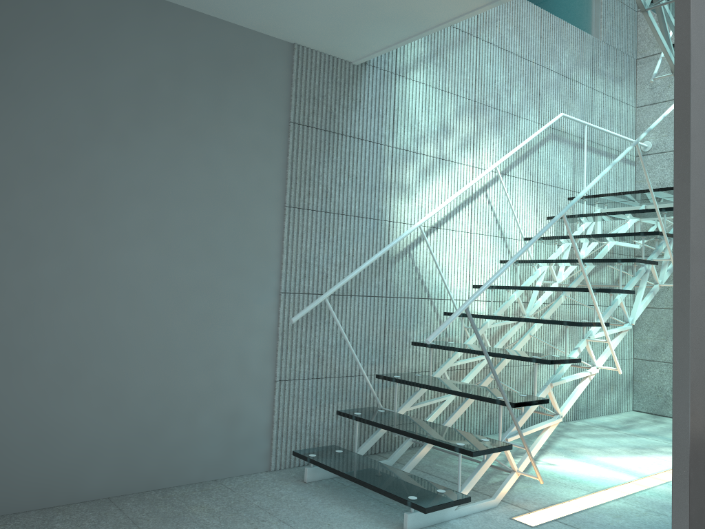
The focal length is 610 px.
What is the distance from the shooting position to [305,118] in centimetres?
294

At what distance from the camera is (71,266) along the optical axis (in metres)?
2.28

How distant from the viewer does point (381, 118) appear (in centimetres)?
326

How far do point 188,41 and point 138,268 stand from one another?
0.98 m

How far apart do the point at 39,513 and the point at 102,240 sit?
3.26ft

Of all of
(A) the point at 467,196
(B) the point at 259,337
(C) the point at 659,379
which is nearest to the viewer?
(B) the point at 259,337

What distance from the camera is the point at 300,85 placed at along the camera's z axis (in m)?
2.94

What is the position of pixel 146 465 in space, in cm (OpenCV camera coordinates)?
(-82, 88, 243)

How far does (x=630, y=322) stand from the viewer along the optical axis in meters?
3.13

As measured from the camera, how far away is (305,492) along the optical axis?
2.50 meters

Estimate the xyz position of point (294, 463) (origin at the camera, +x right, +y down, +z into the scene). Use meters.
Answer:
(-0.27, 1.03, 2.85)

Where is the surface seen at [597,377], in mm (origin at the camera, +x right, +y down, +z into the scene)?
(1798, 987, 4483)

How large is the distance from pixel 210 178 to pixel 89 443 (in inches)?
45.3

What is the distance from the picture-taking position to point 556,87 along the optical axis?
168 inches

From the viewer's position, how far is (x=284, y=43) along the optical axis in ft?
9.51

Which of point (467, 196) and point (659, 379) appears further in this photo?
point (659, 379)

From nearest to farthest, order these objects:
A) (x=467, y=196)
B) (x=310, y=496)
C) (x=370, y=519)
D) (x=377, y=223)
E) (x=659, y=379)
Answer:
(x=370, y=519) < (x=310, y=496) < (x=377, y=223) < (x=467, y=196) < (x=659, y=379)

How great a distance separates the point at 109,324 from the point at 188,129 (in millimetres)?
866

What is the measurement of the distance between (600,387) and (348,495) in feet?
8.99

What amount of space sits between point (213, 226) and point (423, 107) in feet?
4.77

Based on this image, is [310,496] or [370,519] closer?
[370,519]

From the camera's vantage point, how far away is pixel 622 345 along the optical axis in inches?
185

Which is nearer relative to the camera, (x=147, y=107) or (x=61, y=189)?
(x=61, y=189)
